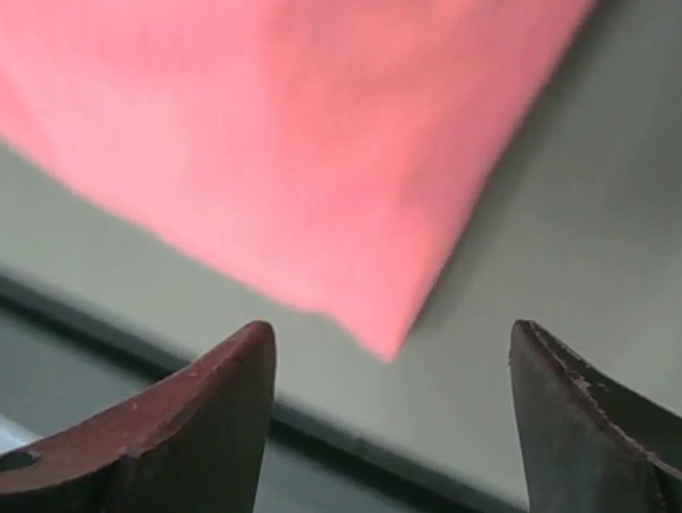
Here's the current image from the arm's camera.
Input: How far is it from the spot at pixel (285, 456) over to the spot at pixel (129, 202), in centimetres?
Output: approx. 15.5 cm
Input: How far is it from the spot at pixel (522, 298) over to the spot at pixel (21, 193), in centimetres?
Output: approx. 22.7 cm
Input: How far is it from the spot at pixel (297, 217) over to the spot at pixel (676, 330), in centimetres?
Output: approx. 11.7 cm
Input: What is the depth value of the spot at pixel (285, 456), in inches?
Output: approx. 12.9 in
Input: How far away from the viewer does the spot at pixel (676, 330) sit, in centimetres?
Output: approx. 18.3 cm
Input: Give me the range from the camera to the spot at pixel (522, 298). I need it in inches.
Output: approx. 8.0 in
